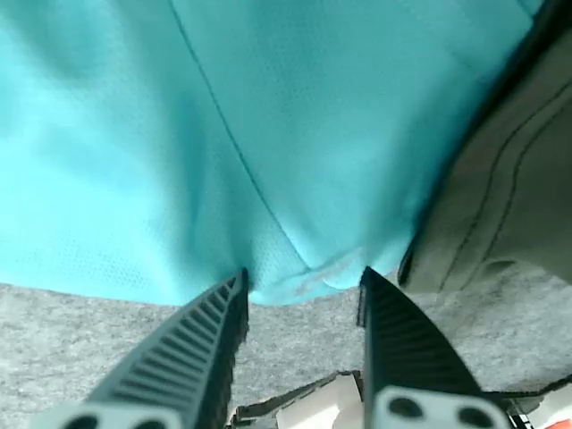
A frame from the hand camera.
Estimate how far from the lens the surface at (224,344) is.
9.7 centimeters.
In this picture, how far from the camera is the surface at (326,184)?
11.9 centimeters.
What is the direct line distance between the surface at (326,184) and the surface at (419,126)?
3.1 centimeters.
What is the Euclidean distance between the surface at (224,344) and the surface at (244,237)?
3.3 centimeters.
